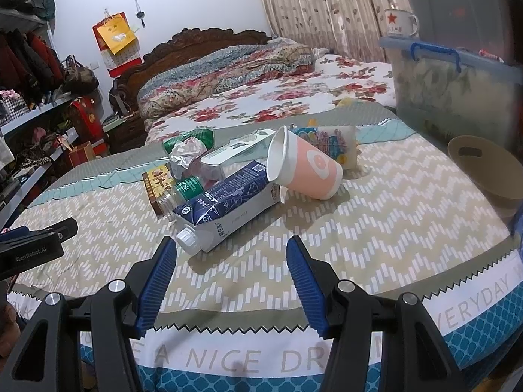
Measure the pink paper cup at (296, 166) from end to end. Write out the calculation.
True span ≈ 9.9 cm
Opposite edges: (268, 147), (335, 193)
Span in pixels = √((335 - 268)² + (193 - 147)²) = 81 px
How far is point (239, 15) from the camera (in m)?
2.030
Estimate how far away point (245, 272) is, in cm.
21.7
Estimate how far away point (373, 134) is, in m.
0.382
